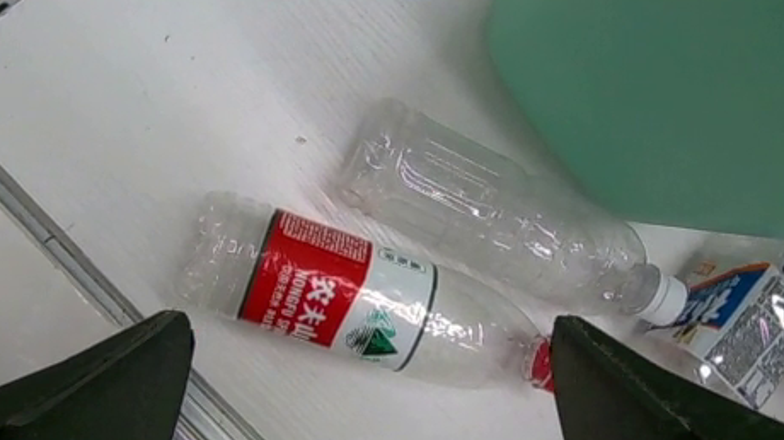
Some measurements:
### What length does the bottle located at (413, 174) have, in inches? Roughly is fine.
8 inches

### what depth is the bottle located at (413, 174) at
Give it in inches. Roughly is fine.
14 inches

